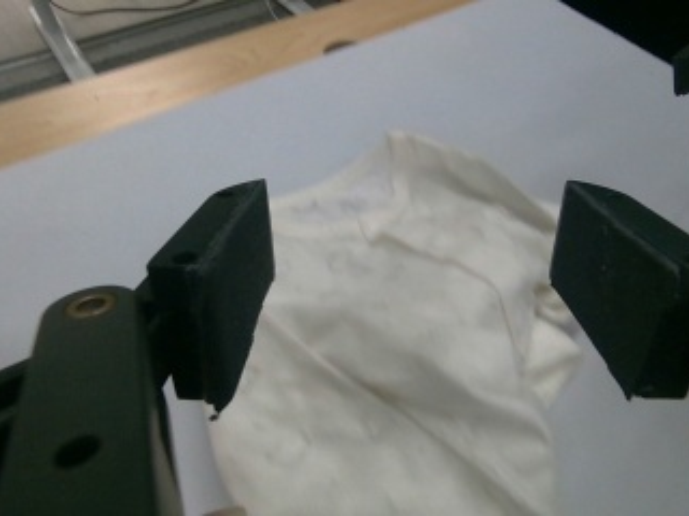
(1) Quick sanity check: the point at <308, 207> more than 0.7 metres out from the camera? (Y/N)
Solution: N
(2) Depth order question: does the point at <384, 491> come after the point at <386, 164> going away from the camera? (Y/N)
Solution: N
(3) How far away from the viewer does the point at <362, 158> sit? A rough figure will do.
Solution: Approximately 0.34 metres.
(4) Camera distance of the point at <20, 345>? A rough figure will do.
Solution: Looks like 0.25 metres.
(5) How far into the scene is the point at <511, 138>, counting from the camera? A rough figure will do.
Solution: Approximately 0.36 metres.
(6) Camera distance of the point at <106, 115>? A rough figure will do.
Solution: About 0.39 metres.
